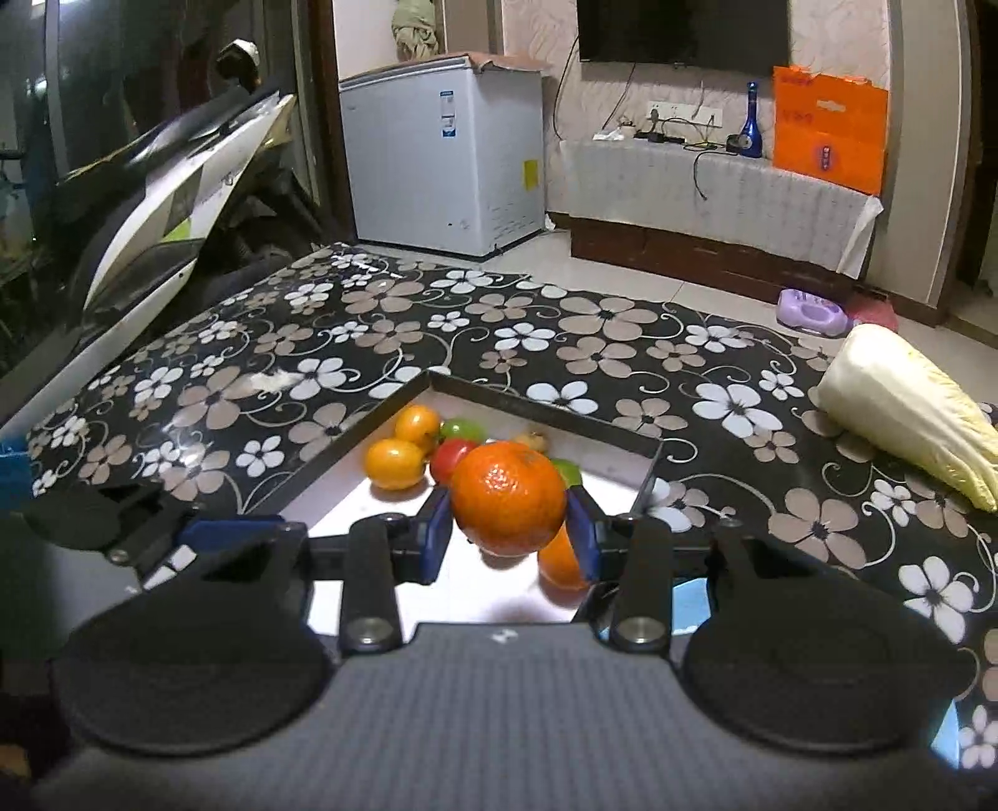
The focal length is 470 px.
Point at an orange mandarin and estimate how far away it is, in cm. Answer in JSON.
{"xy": [509, 498], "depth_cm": 12.9}
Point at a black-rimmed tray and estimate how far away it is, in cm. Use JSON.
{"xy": [543, 409], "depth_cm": 29.2}
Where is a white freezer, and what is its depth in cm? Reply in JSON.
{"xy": [443, 150], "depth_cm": 171.9}
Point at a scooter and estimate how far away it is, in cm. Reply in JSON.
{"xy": [156, 206], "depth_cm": 79.0}
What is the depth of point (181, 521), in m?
0.15
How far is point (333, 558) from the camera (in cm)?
8.7
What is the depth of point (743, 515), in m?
0.26
